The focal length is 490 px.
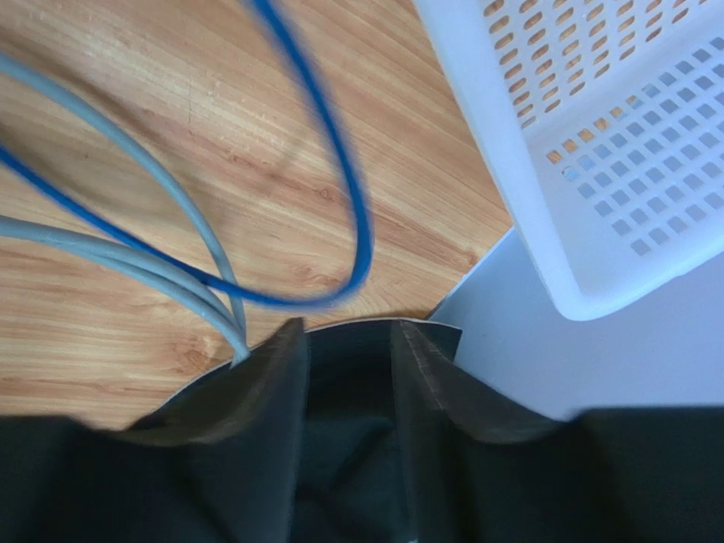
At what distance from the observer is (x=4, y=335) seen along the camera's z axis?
25.3 cm

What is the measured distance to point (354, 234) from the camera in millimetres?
298

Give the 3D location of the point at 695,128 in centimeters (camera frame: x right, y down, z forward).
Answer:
(17.0, -7.3, 24.9)

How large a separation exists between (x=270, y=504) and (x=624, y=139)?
264 millimetres

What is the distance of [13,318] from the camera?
0.25 meters

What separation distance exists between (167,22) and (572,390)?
1.052 feet

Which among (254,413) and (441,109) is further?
(441,109)

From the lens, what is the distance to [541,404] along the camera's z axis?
34.7 centimetres

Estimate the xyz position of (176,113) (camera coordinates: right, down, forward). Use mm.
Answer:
(-81, -68, 208)

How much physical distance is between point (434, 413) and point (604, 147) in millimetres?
241

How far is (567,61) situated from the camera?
0.814ft

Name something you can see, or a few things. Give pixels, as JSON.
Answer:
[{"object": "blue cable", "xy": [359, 210]}]

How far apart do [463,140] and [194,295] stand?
175 mm

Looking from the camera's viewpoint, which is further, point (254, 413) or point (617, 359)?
point (617, 359)

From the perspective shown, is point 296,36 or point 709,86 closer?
point 296,36

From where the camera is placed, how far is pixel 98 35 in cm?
17.8

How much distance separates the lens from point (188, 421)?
0.07m

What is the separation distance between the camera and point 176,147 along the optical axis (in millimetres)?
219
